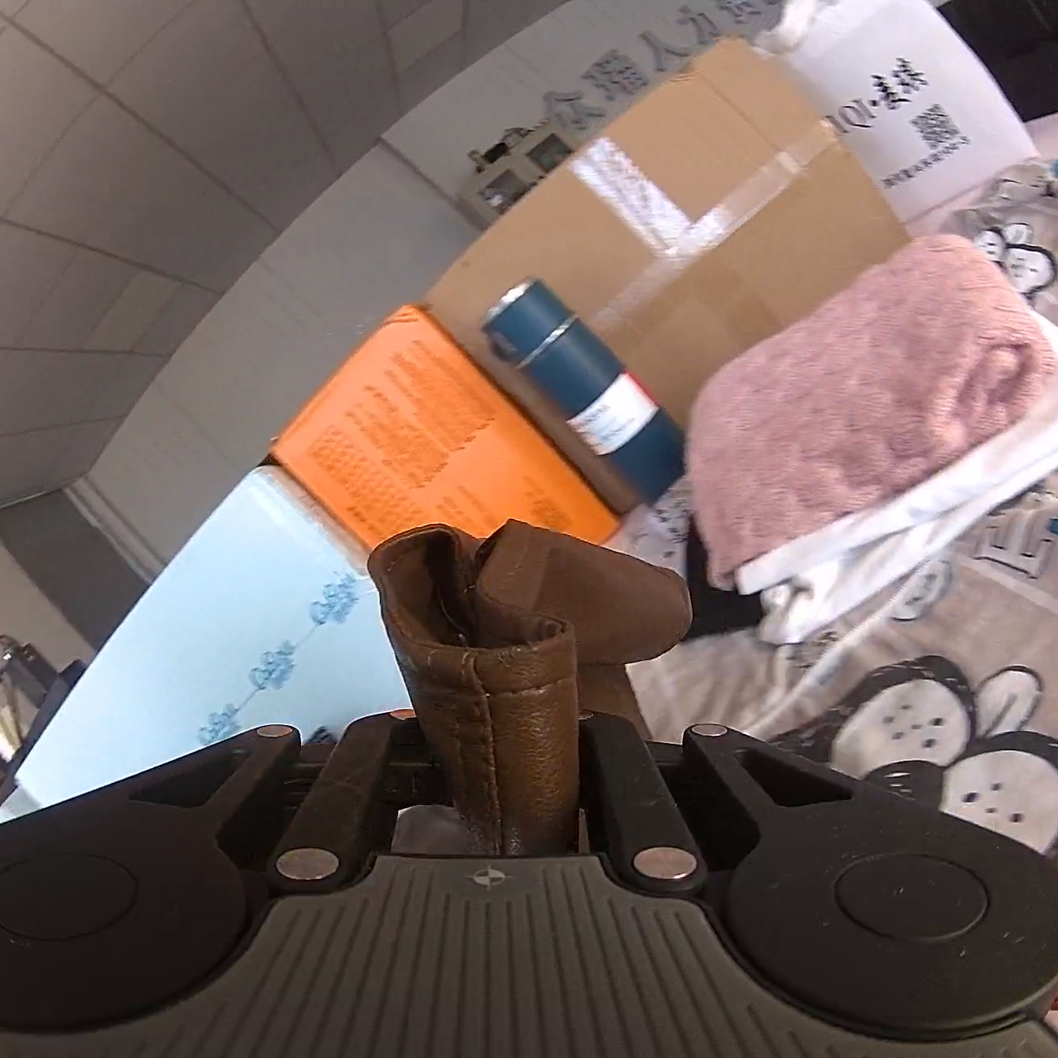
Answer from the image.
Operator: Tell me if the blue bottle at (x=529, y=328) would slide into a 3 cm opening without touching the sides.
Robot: no
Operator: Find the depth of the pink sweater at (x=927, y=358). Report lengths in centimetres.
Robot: About 20.4 cm.
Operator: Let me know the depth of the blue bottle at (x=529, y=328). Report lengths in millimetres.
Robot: It's 433 mm away.
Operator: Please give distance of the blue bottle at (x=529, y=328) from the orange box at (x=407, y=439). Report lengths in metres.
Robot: Just about 0.166 m.
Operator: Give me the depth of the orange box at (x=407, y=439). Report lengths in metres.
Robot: Somewhere near 0.546 m.
